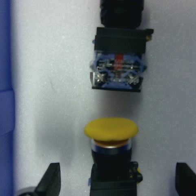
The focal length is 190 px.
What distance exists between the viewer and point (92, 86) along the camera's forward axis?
0.408 ft

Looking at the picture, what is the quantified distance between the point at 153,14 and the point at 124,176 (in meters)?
0.123

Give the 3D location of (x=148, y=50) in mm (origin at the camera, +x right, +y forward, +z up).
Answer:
(40, 149, 37)

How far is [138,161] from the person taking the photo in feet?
0.523

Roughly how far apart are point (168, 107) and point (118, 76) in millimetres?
58

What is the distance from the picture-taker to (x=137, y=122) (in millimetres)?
156

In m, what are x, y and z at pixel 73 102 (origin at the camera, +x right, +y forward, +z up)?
(-0.020, 0.157, -0.003)

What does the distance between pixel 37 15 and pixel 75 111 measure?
81 mm

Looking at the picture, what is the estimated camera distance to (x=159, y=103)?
0.153 metres

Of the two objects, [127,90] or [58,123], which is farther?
[58,123]

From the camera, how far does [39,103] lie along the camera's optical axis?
158mm

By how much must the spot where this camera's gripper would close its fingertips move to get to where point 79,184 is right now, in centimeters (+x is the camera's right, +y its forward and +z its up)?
(-3.5, 0.5, -1.7)

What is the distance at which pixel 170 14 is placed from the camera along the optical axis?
14.5 centimetres

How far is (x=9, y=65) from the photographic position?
15.3 centimetres

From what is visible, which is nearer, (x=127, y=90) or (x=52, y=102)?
(x=127, y=90)

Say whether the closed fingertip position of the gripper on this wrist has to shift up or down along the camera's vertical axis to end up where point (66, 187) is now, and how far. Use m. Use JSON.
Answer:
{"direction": "down", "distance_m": 0.019}

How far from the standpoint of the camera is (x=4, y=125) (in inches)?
5.78

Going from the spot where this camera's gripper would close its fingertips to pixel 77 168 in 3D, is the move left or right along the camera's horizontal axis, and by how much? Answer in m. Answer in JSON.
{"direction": "left", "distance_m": 0.036}

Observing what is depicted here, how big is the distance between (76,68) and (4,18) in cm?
6.4

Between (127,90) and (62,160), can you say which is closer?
(127,90)

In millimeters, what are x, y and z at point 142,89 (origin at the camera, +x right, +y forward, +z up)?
(36, 153, 7)

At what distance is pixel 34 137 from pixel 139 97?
0.094 m

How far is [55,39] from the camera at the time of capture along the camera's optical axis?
152mm

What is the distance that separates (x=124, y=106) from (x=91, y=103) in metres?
0.027

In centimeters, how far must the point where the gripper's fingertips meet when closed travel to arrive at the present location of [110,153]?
3.9
